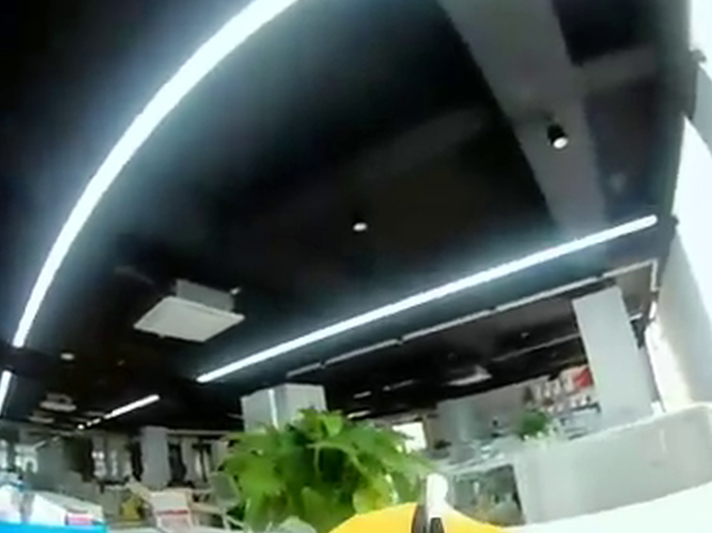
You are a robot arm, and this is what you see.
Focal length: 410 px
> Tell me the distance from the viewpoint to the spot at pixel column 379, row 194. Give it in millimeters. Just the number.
2937
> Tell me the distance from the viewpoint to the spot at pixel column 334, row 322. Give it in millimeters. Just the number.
4458
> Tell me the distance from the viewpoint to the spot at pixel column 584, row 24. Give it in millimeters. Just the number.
1743
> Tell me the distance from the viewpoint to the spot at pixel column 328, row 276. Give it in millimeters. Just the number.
3791
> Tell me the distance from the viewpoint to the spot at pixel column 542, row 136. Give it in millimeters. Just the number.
2443
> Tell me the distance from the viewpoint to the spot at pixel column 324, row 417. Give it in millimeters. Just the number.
640
